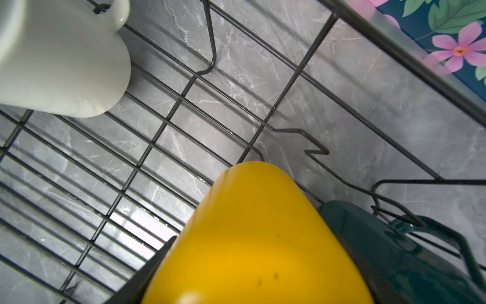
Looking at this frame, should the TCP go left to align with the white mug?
yes
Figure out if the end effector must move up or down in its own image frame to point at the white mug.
up
